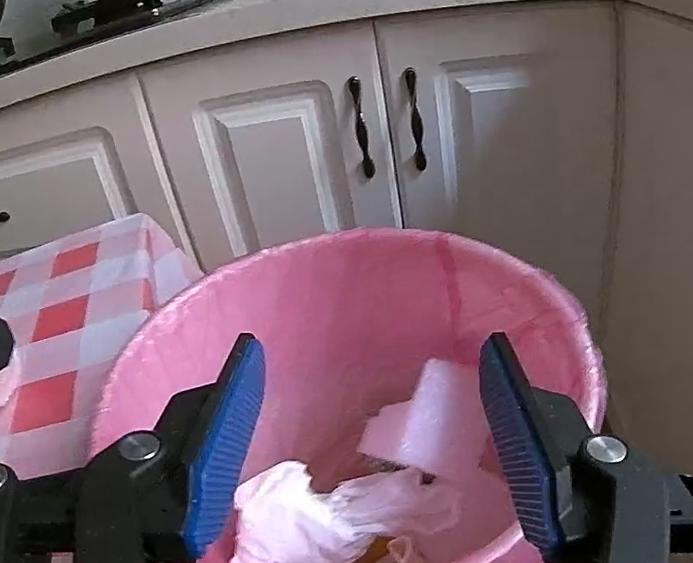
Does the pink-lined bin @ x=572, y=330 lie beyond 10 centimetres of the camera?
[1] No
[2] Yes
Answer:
[2]
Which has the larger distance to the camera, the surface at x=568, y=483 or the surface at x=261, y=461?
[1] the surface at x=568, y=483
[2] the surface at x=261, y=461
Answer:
[2]
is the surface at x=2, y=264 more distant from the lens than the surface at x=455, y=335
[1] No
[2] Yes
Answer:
[2]
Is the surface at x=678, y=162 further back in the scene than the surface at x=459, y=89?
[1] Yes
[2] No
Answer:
[2]
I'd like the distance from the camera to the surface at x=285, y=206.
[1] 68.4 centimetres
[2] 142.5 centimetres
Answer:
[1]
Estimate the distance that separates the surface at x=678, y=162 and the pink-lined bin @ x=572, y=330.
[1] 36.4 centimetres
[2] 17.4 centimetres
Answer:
[1]
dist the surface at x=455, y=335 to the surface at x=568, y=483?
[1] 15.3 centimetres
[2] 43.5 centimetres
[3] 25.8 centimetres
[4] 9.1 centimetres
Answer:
[3]
